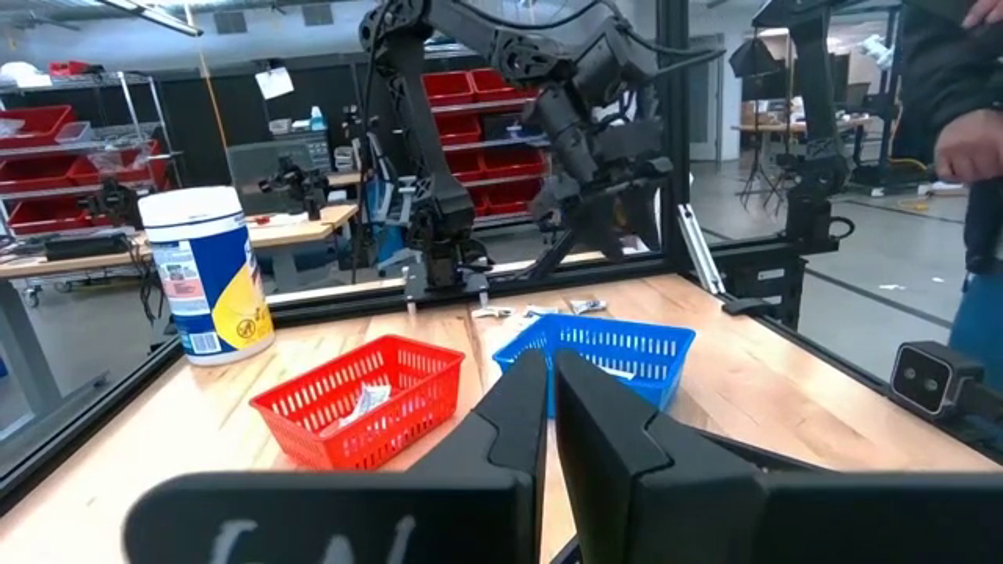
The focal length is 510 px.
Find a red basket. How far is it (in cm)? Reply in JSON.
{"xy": [304, 404], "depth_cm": 44.0}
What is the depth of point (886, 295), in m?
2.503
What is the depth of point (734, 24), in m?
3.776
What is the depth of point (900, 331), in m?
2.140
